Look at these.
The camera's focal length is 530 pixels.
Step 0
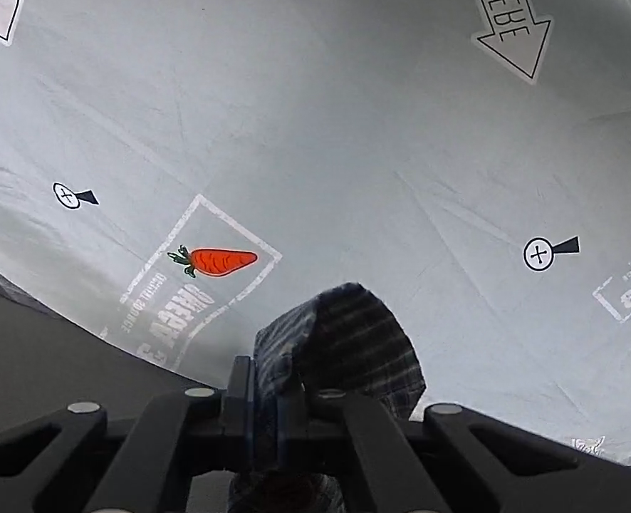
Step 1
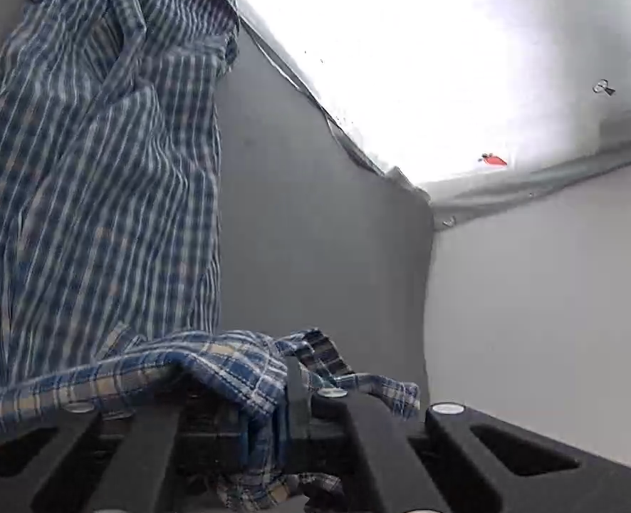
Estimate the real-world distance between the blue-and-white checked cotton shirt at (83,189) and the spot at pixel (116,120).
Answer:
The vector from the blue-and-white checked cotton shirt at (83,189) to the spot at pixel (116,120) has a length of 4.8 centimeters.
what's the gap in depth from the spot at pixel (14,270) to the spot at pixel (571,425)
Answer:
Seen from the camera, the spot at pixel (571,425) lies further off than the spot at pixel (14,270) by about 53.5 centimeters.
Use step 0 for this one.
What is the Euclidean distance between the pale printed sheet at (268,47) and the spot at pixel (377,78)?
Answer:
The straight-line distance between the pale printed sheet at (268,47) and the spot at pixel (377,78) is 7.9 centimeters.
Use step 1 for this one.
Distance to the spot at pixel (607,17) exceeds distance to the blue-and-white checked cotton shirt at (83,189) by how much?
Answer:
Taking the blue-and-white checked cotton shirt at (83,189) as the reference, the spot at pixel (607,17) is farther away by 33.1 centimeters.
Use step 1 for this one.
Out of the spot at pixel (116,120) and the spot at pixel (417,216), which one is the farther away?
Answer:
Between the spot at pixel (116,120) and the spot at pixel (417,216), the one lying at greater depth is the spot at pixel (417,216).
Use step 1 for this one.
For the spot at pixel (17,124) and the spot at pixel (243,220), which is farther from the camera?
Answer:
Between the spot at pixel (17,124) and the spot at pixel (243,220), the one lying at greater depth is the spot at pixel (243,220).
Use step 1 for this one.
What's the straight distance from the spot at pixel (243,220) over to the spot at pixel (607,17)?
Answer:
The straight-line distance between the spot at pixel (243,220) and the spot at pixel (607,17) is 56.0 centimeters.
